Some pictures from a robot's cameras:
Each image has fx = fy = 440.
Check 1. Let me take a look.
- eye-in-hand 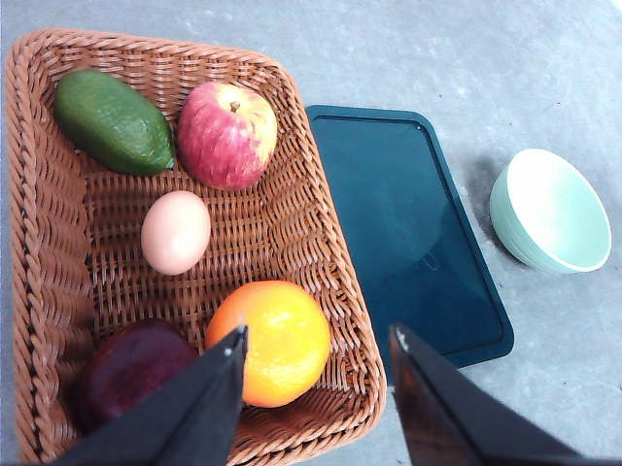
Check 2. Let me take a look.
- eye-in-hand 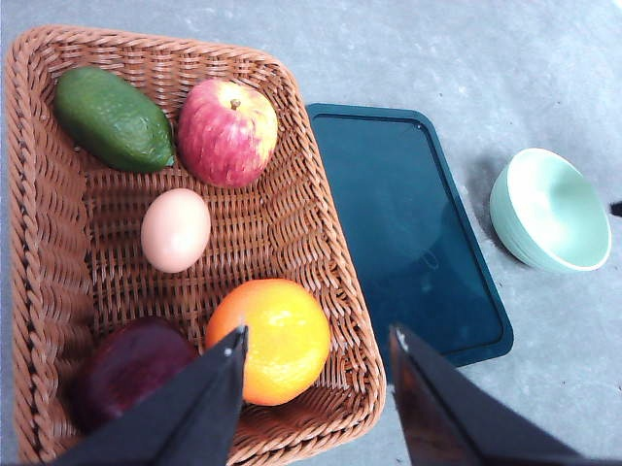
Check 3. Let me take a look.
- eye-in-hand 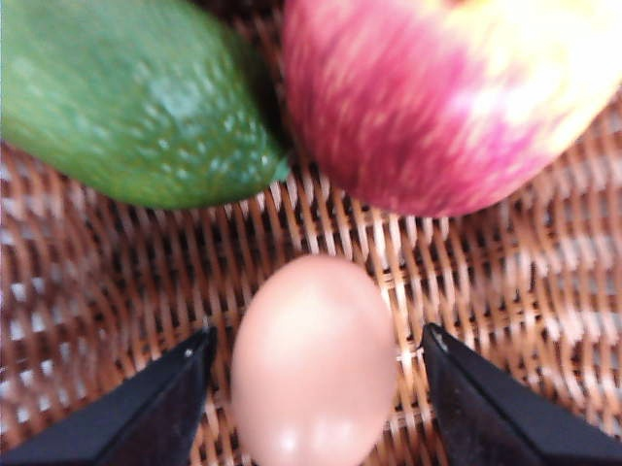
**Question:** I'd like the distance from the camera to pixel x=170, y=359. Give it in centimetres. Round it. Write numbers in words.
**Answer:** Ten centimetres

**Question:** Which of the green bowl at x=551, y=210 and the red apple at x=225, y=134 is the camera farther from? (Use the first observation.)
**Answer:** The green bowl

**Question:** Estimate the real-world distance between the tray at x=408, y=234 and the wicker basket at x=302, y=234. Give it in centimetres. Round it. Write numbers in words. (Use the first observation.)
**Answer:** Fourteen centimetres

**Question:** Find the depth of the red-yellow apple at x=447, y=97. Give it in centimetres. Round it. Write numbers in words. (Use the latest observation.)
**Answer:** Seven centimetres

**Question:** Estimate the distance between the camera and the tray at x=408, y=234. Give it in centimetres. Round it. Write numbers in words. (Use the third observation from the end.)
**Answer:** Forty-three centimetres

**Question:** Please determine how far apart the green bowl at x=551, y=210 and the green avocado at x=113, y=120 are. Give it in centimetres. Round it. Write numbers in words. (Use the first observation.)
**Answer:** Forty-nine centimetres

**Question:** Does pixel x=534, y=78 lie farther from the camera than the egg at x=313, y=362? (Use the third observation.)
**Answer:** No

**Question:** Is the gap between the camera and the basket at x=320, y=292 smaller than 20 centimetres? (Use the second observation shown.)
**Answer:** No

